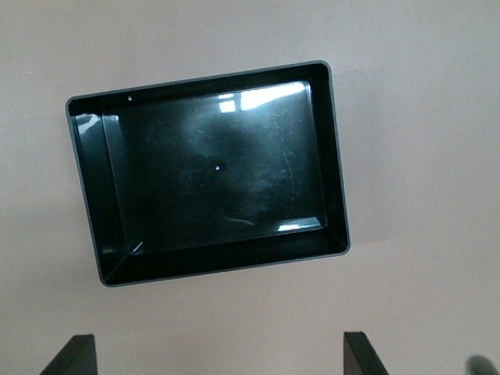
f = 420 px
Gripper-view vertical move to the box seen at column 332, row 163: Up
